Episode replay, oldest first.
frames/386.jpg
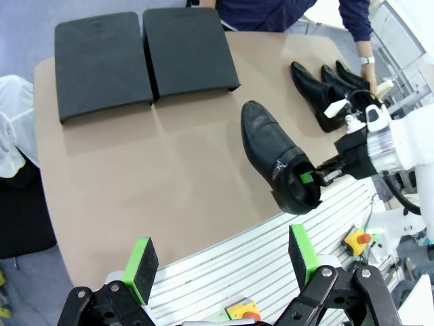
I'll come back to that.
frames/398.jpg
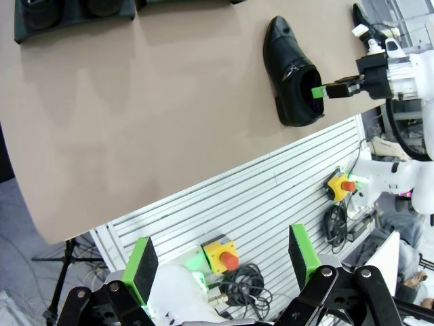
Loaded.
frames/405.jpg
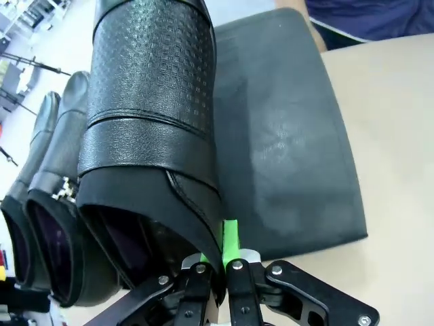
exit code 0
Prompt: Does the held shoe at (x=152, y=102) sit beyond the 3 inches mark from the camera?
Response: yes

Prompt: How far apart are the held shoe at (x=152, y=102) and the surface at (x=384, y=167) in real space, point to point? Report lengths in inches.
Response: 11.1 inches

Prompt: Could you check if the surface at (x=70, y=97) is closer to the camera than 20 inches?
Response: yes

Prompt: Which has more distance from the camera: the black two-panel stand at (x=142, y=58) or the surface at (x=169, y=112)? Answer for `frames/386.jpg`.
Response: the surface at (x=169, y=112)

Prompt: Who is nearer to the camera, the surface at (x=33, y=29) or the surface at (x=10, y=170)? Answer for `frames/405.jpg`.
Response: the surface at (x=10, y=170)

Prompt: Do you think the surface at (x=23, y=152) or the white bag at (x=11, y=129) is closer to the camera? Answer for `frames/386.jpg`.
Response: the white bag at (x=11, y=129)

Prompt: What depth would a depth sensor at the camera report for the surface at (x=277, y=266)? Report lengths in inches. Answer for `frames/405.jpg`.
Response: 4.1 inches

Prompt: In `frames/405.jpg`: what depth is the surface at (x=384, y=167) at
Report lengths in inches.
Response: 10.1 inches

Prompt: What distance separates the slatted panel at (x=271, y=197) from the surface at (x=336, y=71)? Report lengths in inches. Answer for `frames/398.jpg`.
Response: 17.1 inches

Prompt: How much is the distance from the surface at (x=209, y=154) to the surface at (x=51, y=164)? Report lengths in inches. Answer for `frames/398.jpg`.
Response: 11.7 inches

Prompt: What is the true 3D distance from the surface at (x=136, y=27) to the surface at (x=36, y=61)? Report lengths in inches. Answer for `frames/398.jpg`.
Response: 7.9 inches

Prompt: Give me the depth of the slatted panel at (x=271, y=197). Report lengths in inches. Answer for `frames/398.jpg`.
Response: 28.6 inches

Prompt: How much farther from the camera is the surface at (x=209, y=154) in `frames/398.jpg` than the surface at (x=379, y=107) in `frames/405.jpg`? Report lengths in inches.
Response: 8.1 inches

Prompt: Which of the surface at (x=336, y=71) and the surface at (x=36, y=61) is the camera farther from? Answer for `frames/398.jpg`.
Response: the surface at (x=336, y=71)

